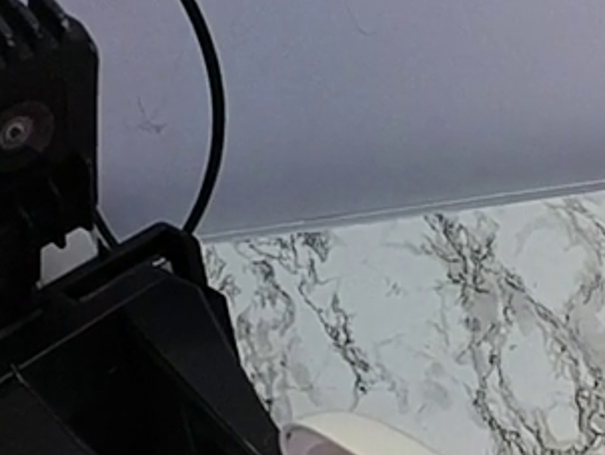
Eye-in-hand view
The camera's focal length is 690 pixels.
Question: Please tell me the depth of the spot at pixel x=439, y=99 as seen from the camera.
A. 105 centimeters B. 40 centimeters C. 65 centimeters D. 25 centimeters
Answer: C

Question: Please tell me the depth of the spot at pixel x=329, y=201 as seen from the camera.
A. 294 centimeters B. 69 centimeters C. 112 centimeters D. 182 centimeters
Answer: B

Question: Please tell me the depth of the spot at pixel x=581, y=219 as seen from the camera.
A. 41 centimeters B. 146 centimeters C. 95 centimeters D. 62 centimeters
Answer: D

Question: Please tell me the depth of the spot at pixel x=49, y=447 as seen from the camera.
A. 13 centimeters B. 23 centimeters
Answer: A

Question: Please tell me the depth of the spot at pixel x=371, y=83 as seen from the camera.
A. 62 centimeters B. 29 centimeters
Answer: A

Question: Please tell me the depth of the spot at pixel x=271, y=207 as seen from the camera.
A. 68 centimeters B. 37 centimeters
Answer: A

